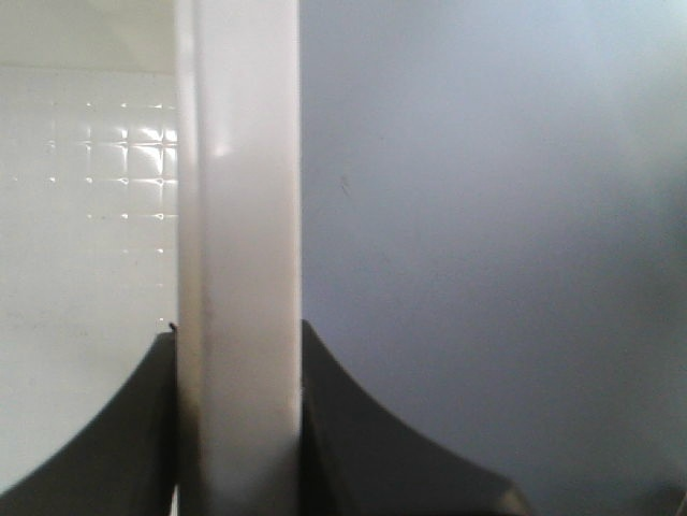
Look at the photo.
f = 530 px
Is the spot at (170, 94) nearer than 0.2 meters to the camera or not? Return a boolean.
false
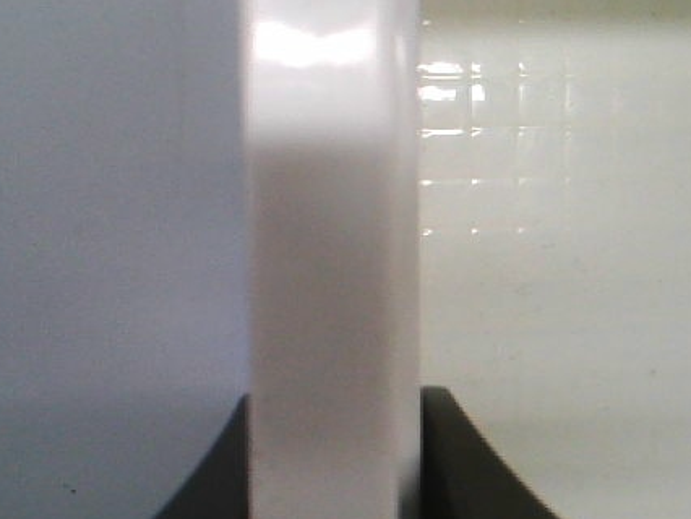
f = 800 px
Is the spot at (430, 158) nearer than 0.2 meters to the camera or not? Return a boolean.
false
